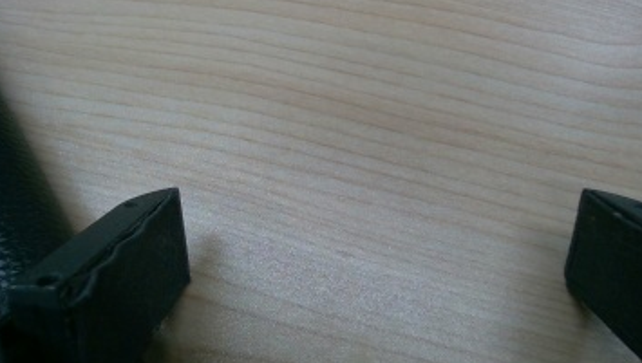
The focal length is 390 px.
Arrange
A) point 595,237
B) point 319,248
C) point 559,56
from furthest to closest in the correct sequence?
1. point 559,56
2. point 319,248
3. point 595,237

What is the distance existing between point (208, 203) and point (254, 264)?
2.1 cm

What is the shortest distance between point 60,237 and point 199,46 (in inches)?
2.96

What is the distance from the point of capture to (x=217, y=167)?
0.360 feet

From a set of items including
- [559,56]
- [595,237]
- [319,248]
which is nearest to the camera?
[595,237]

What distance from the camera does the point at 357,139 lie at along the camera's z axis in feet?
0.365

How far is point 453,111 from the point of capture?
0.373ft

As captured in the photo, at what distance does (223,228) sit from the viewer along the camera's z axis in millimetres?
102

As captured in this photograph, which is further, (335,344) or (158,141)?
(158,141)

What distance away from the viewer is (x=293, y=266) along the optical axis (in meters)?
0.096

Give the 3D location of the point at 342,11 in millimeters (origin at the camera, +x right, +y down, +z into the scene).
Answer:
(8, -59, 135)

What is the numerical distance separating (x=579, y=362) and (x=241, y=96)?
4.34 inches

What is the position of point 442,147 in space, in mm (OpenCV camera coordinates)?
(34, -10, 109)

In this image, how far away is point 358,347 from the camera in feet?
0.286

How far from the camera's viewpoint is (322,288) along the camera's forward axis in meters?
0.093

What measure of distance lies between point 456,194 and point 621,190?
44 millimetres

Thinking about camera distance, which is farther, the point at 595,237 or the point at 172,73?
the point at 172,73

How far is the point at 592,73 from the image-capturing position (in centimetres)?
11.7

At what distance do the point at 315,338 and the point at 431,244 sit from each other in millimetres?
36

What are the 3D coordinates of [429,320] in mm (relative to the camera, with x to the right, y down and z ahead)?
(25, 32, 89)

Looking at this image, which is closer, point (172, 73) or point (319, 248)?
point (319, 248)

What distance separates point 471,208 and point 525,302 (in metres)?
0.025

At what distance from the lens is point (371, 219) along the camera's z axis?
0.100 meters
